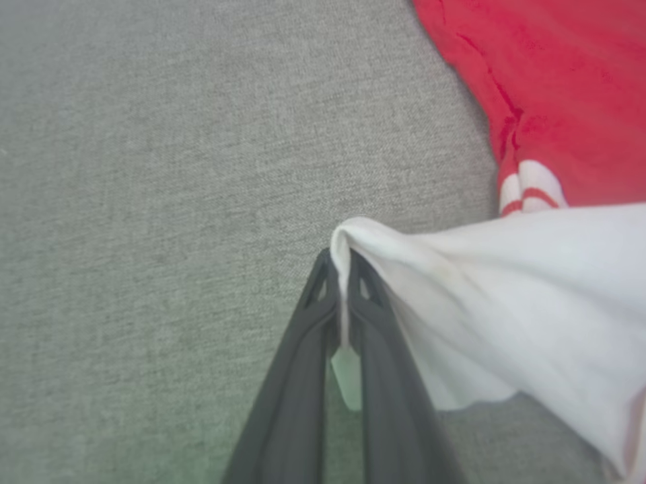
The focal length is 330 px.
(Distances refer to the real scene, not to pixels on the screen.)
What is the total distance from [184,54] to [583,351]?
0.643 ft

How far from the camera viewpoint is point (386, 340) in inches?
2.73

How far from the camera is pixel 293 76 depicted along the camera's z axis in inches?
5.43

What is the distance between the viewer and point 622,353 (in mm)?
79

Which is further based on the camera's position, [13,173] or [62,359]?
[13,173]

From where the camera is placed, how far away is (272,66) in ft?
0.468

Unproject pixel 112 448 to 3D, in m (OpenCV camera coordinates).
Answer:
(-0.062, 0.061, 0.103)

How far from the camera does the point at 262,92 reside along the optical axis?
0.452 feet

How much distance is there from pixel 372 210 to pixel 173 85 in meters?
0.110

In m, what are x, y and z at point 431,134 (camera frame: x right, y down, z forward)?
(0.039, -0.039, 0.115)

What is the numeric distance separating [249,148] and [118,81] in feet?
0.279

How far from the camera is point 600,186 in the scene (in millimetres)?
94

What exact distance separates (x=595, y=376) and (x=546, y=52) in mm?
117

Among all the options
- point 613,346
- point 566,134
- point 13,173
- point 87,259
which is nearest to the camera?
point 613,346

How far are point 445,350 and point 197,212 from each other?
0.095m

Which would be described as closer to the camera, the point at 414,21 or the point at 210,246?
the point at 210,246

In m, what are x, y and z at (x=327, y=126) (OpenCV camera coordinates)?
(0.002, -0.044, 0.125)

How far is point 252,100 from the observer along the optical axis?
13.7 centimetres

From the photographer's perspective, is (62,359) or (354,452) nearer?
(354,452)

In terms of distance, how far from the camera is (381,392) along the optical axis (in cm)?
6.3

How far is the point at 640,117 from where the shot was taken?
9.9cm

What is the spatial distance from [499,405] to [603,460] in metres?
0.030

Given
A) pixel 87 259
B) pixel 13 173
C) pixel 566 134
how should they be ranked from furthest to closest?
pixel 13 173 → pixel 87 259 → pixel 566 134
